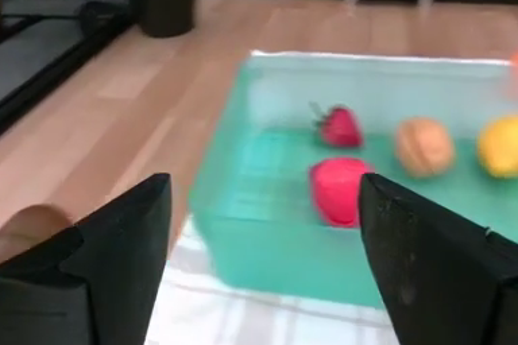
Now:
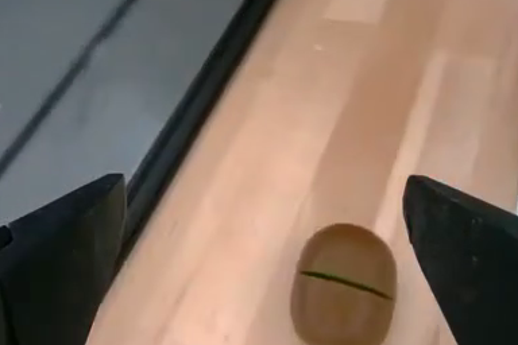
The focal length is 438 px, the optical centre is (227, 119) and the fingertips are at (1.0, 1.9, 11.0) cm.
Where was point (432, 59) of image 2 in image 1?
[165, 120]
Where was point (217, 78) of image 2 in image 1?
out of view
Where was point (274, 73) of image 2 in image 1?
[41, 128]
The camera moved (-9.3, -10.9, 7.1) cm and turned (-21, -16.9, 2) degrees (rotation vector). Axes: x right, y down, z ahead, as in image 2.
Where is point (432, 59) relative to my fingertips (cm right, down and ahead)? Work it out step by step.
Same point in image 1: (165, 120)
Lens distortion: small
Corrected for the turn = (165, 120) rotated by (21, 16.9, -2) degrees = (294, -49)
Parallax in x = 294 - 432 = -138 px
Pixels from centre = 294 - 227 = 67 px
Depth = (focal length × move right - pixels from centre × move ahead) / parallax = (438 × (-9.3) - 67 × 7.1) / (-138) = (-4073.4 - 475.7) / (-138) = -4549.1 / (-138) = 33.0 cm
Right of the camera = (x - centre x) × depth / focal length = (432 - 227) × 33.0 / 438 = 15.4 cm
Down from the camera = (y - centre y) × depth / focal length = (59 - 119) × 33.0 / 438 = -4.5 cm
From the fingertips = (right, down, depth) - fingertips = (15.4, -4.5, 33.0) - (1.0, 1.9, 11.0) = (14.4, -6.4, 22.0) cm
If I closed now, would that point be between the fingertips? no
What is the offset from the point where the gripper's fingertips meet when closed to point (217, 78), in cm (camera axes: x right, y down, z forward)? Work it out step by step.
Same point in image 1: out of view, so can't triangulate
Depth ≈ 36.0 cm
Right of the camera = (x - centre x) × depth / focal length = (217 - 227) × 36.0 / 438 = -0.8 cm
Down from the camera = (y - centre y) × depth / focal length = (78 - 119) × 36.0 / 438 = -3.4 cm
From the fingertips = (right, down, depth) - fingertips = (-0.8, -3.4, 36.0) - (1.0, 1.9, 11.0) = (-1.8, -5.3, 25.0) cm
If I closed now, would that point be between the fingertips? no
